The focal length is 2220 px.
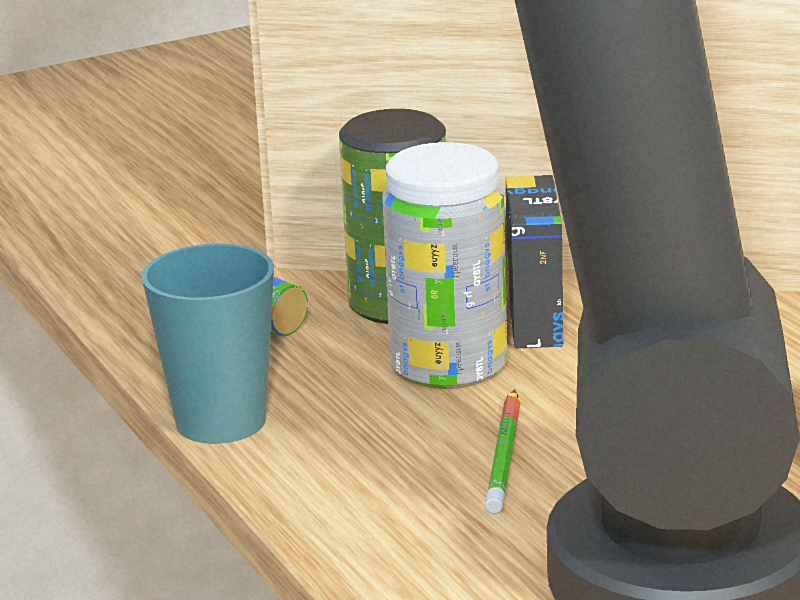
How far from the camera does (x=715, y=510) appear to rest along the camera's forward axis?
3.395 feet

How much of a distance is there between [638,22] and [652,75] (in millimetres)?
25

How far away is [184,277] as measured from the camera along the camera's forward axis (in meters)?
1.28

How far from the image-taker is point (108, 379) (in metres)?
1.36

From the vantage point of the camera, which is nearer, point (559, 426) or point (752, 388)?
point (752, 388)

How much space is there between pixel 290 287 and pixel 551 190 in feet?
0.56

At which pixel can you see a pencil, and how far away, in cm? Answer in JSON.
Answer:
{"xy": [503, 453], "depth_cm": 122.3}

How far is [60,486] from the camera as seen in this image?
6.605 ft

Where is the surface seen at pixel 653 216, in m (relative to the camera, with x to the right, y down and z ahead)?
(0.113, -0.037, 0.991)

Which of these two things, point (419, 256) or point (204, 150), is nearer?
point (419, 256)

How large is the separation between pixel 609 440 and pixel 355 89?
45.1cm

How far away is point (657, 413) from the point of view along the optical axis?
3.330ft

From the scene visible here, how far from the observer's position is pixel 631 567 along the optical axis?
106.7cm

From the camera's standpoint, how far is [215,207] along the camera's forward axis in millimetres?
1571

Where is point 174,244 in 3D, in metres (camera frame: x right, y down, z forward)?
(-0.154, -0.038, 1.516)

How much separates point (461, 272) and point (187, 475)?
194 mm

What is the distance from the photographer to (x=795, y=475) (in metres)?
1.21

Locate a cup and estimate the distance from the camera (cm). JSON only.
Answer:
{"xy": [213, 337], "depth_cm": 122.5}

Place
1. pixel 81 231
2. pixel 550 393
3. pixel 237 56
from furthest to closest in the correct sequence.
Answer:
pixel 237 56
pixel 81 231
pixel 550 393
